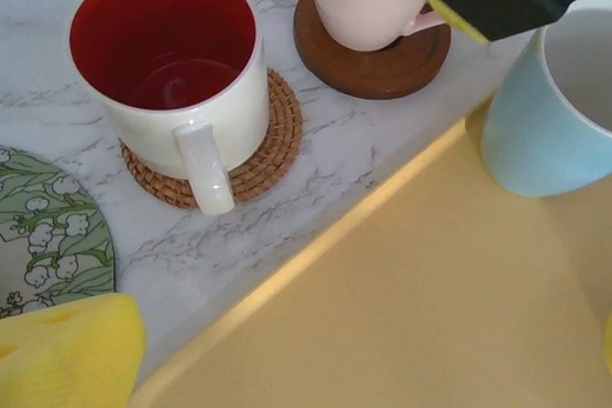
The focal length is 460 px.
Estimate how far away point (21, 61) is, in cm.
28.1
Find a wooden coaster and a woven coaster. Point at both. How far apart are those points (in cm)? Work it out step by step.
Wooden coaster: at (371, 68), depth ≈ 30.5 cm
Woven coaster: at (274, 139), depth ≈ 28.0 cm
Offset in the image plane ≈ 7.6 cm
Depth offset = 30.5 − 28.0 = 2.5 cm
Total distance = √(offset in the image plane² + depth offset²) = √(7.6² + 2.5²) = 8.0 cm
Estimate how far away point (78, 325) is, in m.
0.077
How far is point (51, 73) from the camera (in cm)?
28.1
